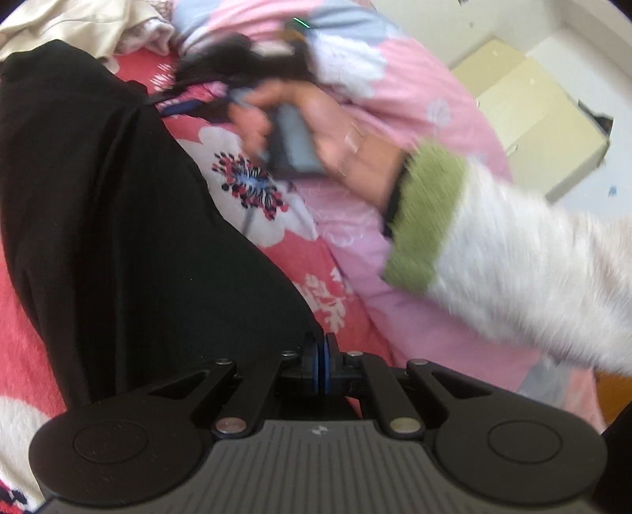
Please report the distance between the lens and pixel (397,308).
A: 0.34 m
B: 0.23 m

A

hey which is further back, pixel (233,379) or pixel (532,131)
A: pixel (233,379)
B: pixel (532,131)

B

What's the camera's distance to pixel (412,306)?
A: 0.33 m
B: 0.15 m

A

How far into the scene is pixel (228,50), counting from the camera?
A: 1.61 m
B: 0.19 m
C: 0.39 m
D: 0.80 m

B

Measure pixel (397,308) to pixel (412,306), straight line. Round it.

0.02 m

